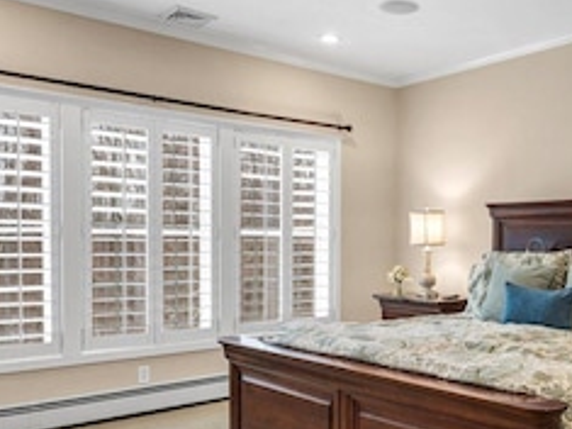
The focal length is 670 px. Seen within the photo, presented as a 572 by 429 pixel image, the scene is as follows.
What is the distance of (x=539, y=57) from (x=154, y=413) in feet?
13.4

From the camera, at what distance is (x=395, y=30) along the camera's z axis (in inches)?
206

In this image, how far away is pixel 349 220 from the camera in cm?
638

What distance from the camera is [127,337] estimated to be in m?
5.26

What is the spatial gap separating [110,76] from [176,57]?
0.54 metres

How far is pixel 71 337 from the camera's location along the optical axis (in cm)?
505

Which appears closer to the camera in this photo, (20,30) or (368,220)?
(20,30)

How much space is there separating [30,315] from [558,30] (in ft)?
13.9

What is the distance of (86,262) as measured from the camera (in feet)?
16.8

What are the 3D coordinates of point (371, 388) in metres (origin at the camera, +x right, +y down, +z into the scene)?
(0.38, 0.75, 2.86)

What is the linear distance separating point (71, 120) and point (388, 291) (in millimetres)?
3136

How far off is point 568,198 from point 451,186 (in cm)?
132

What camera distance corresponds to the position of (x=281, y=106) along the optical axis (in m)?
6.04

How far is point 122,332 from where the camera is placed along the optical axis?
5.25 metres

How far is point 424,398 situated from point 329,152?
3941 millimetres

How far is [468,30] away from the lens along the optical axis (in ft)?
16.7

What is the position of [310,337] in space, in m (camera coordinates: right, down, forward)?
(0.15, 0.65, 3.56)

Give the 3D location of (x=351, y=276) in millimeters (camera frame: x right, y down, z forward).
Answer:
(657, 593, 6365)

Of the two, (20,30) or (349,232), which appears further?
(349,232)

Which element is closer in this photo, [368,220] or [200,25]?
[200,25]

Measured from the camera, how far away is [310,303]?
6.11m
